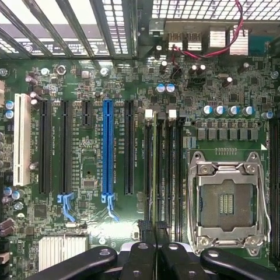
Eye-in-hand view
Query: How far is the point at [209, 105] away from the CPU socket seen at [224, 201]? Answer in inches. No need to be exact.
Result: ~4 in
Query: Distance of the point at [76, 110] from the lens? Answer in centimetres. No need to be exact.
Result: ~23 cm
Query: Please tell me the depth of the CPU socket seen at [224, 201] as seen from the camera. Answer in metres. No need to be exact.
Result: ~0.22 m
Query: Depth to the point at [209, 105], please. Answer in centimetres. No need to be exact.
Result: ~23 cm
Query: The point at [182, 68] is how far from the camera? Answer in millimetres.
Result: ~230 mm
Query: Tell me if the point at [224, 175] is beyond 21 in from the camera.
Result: no
